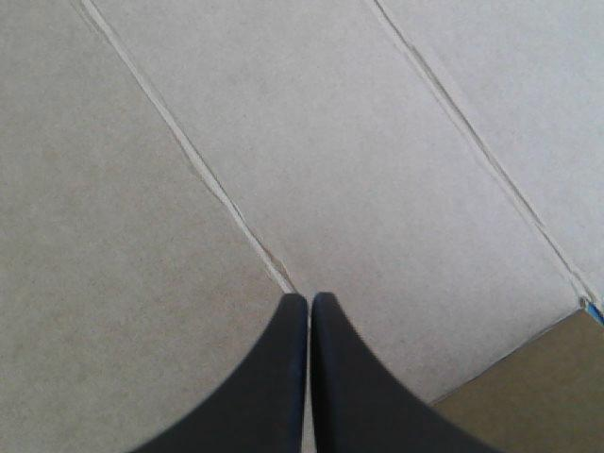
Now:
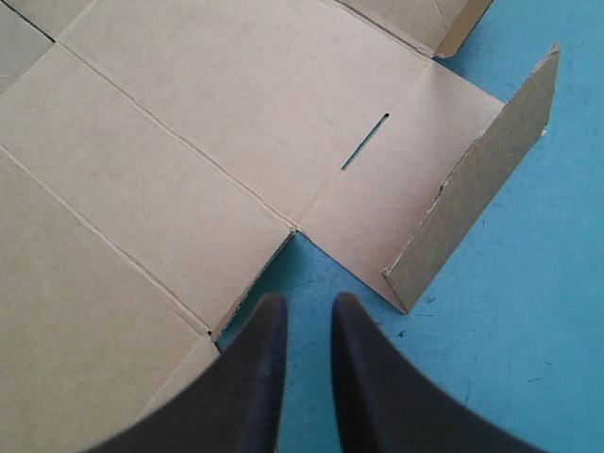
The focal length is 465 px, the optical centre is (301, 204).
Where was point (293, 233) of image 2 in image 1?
[585, 308]
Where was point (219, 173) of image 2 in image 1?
[469, 145]
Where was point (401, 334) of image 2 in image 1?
out of view
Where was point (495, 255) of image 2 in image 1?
out of view
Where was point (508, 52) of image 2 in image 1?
out of view
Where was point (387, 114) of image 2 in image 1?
out of view
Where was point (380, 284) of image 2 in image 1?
out of view
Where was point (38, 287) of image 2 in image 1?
[108, 257]
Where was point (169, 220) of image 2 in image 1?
[351, 210]
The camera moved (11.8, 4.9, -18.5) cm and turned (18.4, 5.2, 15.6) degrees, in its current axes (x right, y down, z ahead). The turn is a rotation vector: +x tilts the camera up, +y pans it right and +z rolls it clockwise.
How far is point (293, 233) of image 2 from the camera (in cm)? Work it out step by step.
Same point in image 1: (585, 308)
Lens distortion: small
Without the rotation = (585, 308) rotated by (-18.4, -5.2, -15.6) degrees = (594, 386)
Shift in x = 594 − 293 = 301 px
Pixels from centre = 594 − 301 = 293 px
Depth = (focal length × move right − pixels from centre × move ahead) / shift = (465 × 11.8 − 293 × (-18.5)) / 301 = (5487 − (-5420.5)) / 301 = 10907.5 / 301 = 36.2 cm
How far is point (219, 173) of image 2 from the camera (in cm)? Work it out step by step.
Same point in image 1: (469, 145)
Lens distortion: small
Without the rotation = (469, 145) rotated by (-18.4, -5.2, -15.6) degrees = (421, 257)
Shift in x = 421 − 219 = 202 px
Pixels from centre = 421 − 301 = 120 px
Depth = (focal length × move right − pixels from centre × move ahead) / shift = (465 × 11.8 − 120 × (-18.5)) / 202 = (5487 − (-2220)) / 202 = 7707 / 202 = 38.2 cm
